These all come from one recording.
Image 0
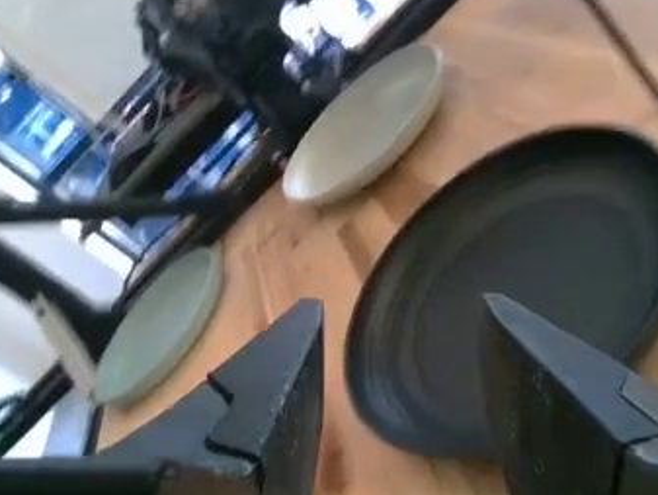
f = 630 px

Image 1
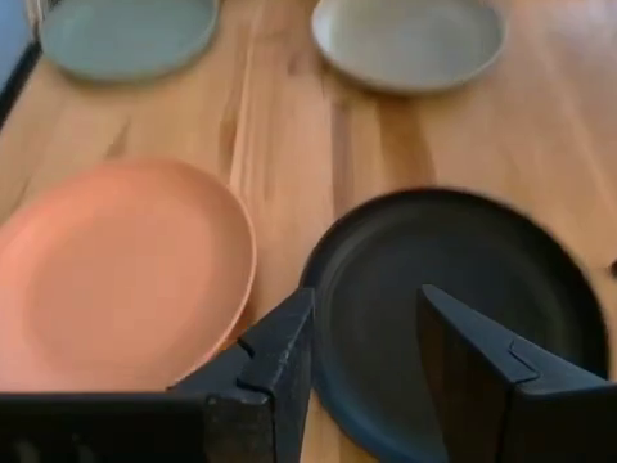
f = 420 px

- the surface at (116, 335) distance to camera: 29.5cm
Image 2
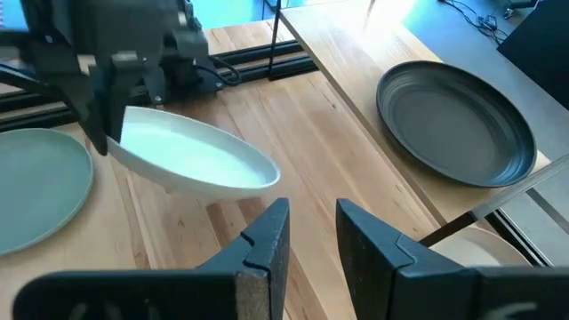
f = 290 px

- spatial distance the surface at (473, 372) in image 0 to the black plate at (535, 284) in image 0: 5.6cm
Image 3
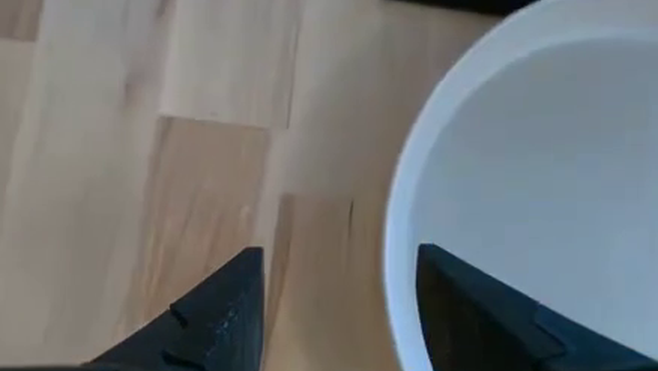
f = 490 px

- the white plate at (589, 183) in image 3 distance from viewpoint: 17.9cm
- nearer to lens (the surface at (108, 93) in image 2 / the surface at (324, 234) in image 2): the surface at (108, 93) in image 2
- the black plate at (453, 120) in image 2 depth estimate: 37.6cm
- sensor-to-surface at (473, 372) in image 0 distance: 32.0cm
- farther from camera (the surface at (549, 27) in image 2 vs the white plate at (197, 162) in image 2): the surface at (549, 27) in image 2
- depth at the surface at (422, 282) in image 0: 38.3cm
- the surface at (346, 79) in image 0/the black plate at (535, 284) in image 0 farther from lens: the surface at (346, 79) in image 0
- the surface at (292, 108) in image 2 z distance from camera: 55.3cm
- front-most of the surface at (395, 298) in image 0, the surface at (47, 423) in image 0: the surface at (395, 298) in image 0
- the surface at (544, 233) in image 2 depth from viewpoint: 154.8cm
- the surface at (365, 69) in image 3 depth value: 17.4cm
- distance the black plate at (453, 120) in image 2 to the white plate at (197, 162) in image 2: 32.9cm
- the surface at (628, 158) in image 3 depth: 18.2cm
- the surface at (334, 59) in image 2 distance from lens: 41.1cm
